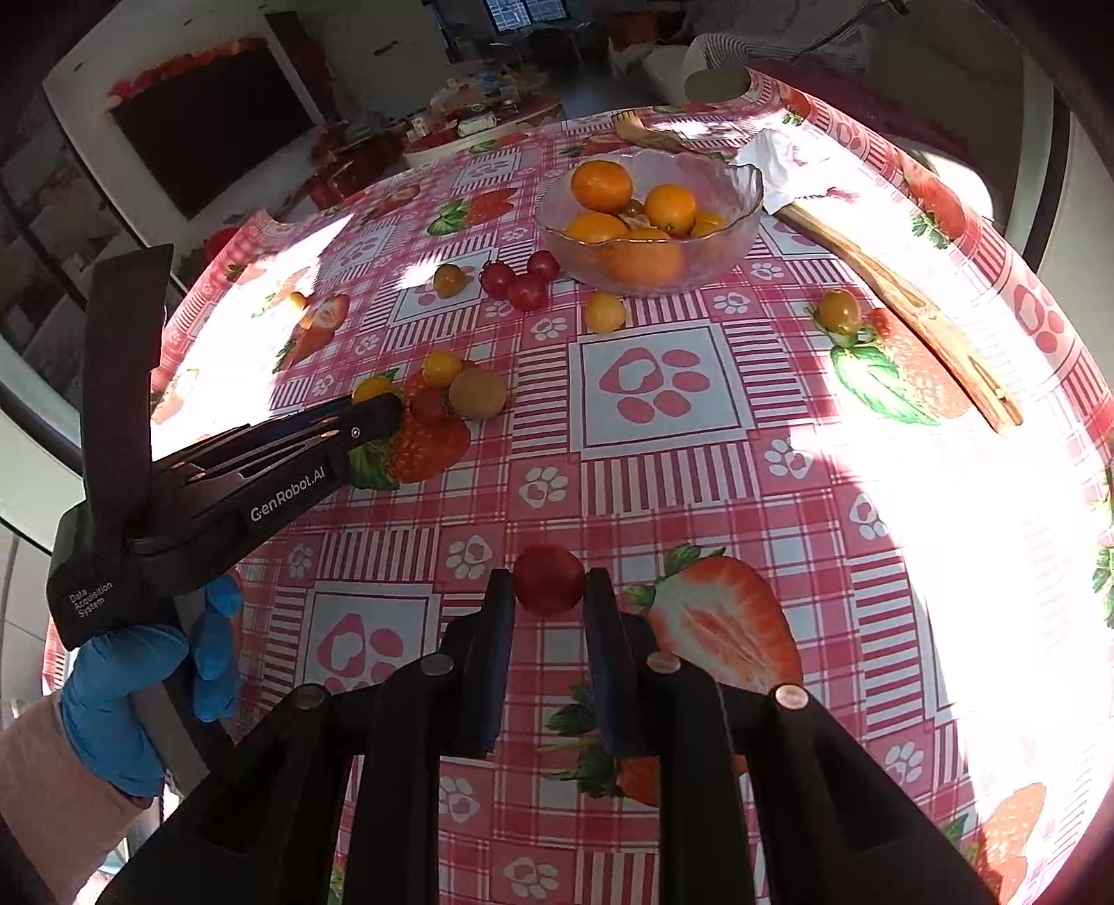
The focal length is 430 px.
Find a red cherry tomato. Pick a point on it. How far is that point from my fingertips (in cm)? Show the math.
Where the fingertips would meet: at (549, 593), depth: about 12.9 cm
Red cherry tomato: at (548, 578), depth: about 11.4 cm
Ahead = object depth - fingertip depth = 11.4 - 12.9 = -1.5 cm
Right of the fingertips: about 0.0 cm
Down from the fingertips: about -0.9 cm
Total distance = sqrt(ahead^2 + right^2 + down^2) = sqrt((-1.5)^2 + 0.0^2 + (-0.9)^2) = 1.7 cm
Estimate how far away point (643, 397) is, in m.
0.179
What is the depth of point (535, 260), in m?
0.226
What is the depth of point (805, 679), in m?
0.108
